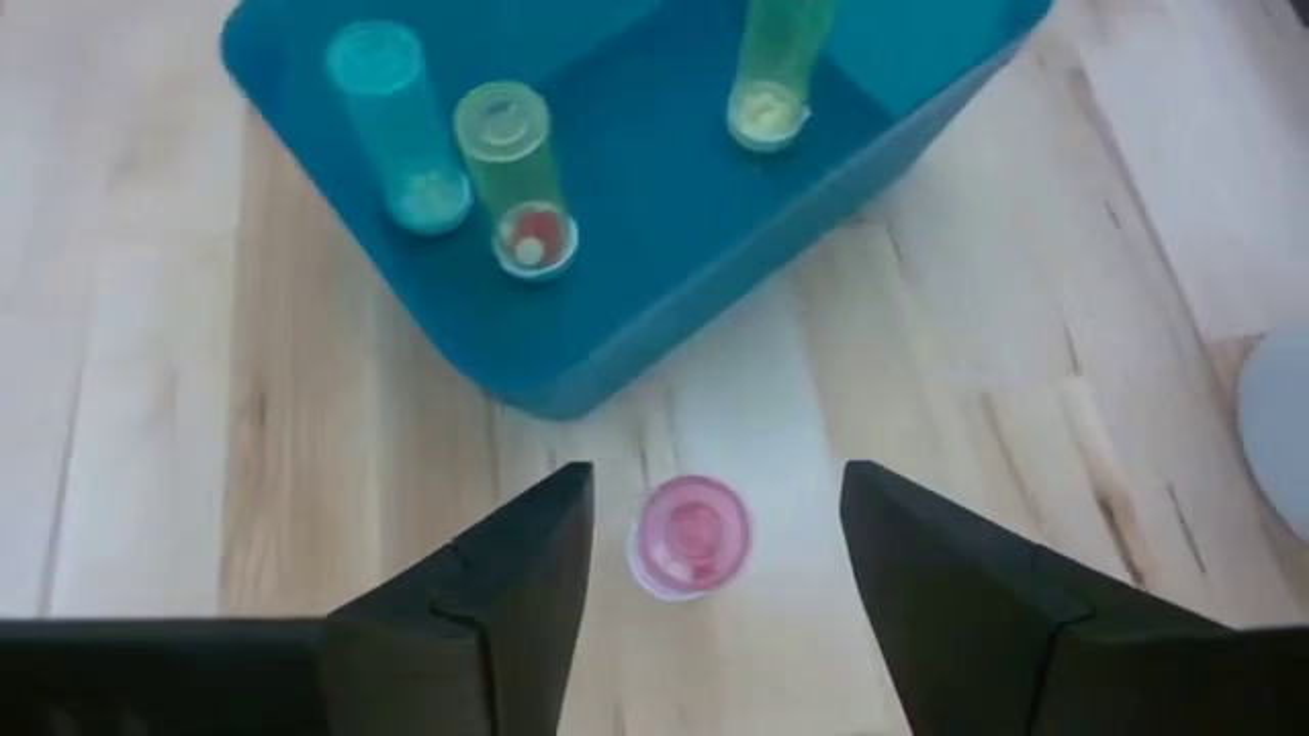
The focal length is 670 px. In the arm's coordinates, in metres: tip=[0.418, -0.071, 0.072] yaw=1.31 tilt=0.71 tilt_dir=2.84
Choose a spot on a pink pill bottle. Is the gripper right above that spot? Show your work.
Pink pill bottle: pixel (692, 536)
Spot straight below the gripper: (706, 504)
Offset right in the picture ≈ -0.003 m
Offset up in the picture ≈ -0.006 m
Picture right, in the arm's axes = (cos(yaw), sin(yaw)) = (cos(1.31), sin(1.31)) = (0.258, 0.966)
Picture up, in the arm's axes = (-sin(yaw), cos(yaw)) = (-0.966, 0.258)
Move = offset right × picture right + offset up × picture up = -0.003 × (0.258, 0.966) + (-0.006) × (-0.966, 0.258) = (0.005, -0.004) m
Target = tip + move = (0.418, -0.071) + (0.005, -0.004) = (0.423, -0.075) m
Length of the move = √(0.005² + (-0.004)²) = 0.006 m
Lined up (within 0.02 m)? 0.006 < 0.02, so yes
